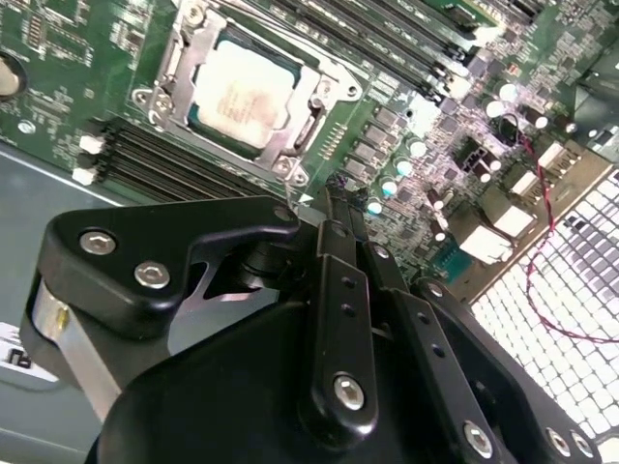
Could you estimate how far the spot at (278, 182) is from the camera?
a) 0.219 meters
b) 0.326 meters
a)
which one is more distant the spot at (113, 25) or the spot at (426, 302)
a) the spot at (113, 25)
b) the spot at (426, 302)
a)
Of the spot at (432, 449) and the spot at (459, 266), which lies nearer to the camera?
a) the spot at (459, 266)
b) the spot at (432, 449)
b)
